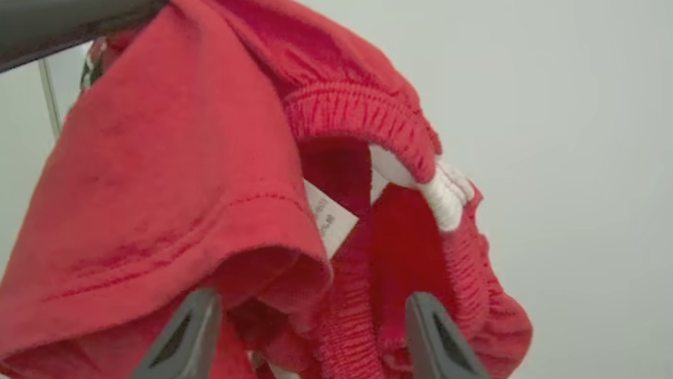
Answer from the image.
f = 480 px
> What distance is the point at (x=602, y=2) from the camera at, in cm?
53.8 centimeters
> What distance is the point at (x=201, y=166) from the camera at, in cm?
13.4 centimeters
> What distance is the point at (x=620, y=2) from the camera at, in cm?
53.0 centimeters
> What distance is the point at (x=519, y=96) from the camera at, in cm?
59.7 centimeters
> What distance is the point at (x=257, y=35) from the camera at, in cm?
15.6 centimeters
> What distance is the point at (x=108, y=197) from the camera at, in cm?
14.0 centimeters
